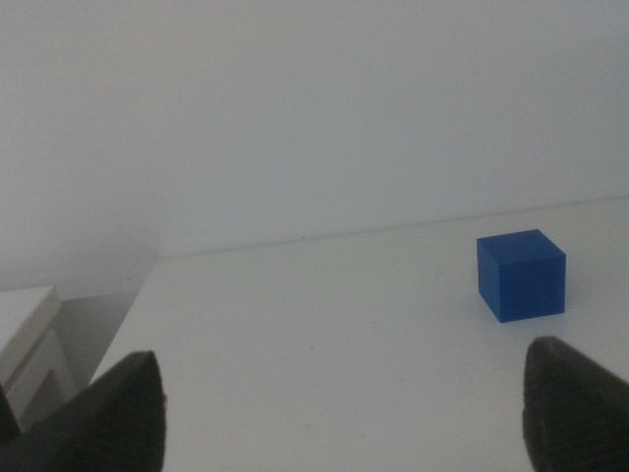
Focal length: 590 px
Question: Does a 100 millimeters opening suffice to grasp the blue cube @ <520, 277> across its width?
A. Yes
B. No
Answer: A. Yes

